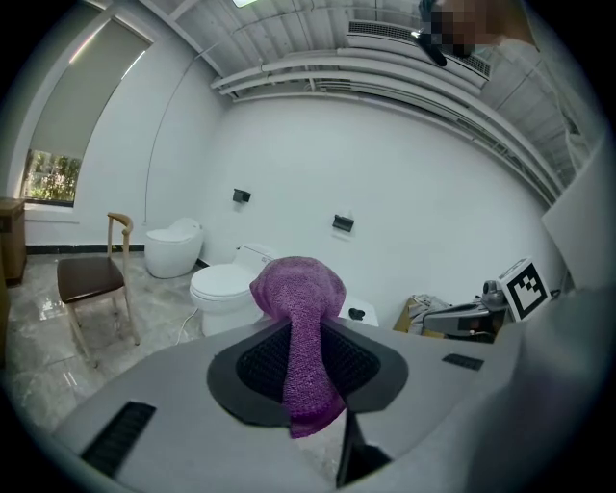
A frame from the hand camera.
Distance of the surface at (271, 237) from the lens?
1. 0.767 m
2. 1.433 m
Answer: 2. 1.433 m
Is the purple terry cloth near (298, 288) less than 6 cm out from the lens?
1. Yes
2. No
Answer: 2. No
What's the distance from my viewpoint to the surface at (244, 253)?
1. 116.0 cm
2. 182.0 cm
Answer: 1. 116.0 cm
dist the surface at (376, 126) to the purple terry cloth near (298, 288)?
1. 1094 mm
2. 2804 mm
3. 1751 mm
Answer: 3. 1751 mm
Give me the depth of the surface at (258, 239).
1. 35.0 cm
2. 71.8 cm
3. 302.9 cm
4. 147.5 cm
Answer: 4. 147.5 cm
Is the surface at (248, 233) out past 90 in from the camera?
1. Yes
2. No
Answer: 2. No
